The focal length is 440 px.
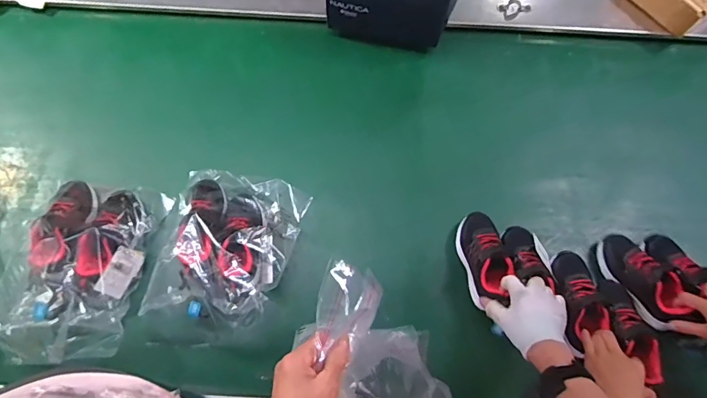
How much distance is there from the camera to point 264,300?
0.647m

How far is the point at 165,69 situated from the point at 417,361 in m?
0.787

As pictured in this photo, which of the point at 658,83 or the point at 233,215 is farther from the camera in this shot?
the point at 658,83

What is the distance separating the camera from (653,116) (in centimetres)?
94.3

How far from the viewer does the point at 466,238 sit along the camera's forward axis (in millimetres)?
747

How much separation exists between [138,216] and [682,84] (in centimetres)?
117.9

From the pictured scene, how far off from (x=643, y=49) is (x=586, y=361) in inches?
28.36

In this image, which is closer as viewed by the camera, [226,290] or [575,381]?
[575,381]

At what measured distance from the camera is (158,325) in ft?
2.295

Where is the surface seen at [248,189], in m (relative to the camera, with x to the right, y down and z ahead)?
(-0.190, -0.017, 0.794)

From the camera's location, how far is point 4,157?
818 millimetres

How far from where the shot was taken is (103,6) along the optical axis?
953mm

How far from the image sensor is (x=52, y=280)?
2.101ft

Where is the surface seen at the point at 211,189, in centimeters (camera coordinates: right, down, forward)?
(-25.1, -1.8, 77.4)

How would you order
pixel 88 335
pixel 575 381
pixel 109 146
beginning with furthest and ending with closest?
pixel 109 146, pixel 88 335, pixel 575 381

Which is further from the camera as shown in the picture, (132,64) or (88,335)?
(132,64)

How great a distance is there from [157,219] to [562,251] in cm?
72.6

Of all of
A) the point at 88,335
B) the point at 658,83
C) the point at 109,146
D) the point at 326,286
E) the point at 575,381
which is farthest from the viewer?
the point at 658,83

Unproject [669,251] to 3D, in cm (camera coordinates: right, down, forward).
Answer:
(55.9, 9.3, 77.4)

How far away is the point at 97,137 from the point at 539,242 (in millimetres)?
880

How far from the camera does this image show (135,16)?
3.127 feet

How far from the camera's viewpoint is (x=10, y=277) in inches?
27.10

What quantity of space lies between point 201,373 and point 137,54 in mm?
669
